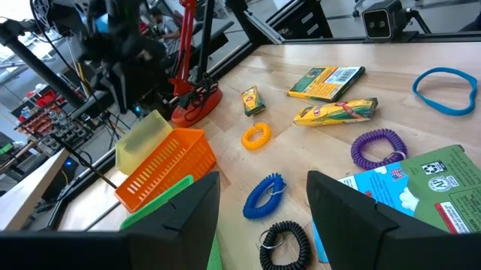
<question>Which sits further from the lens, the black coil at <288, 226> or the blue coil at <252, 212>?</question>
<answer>The blue coil</answer>
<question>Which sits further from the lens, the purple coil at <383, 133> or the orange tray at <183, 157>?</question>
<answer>The orange tray</answer>
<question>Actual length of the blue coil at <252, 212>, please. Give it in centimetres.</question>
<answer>5.8cm</answer>
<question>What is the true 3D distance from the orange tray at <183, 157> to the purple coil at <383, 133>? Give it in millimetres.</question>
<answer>252mm</answer>
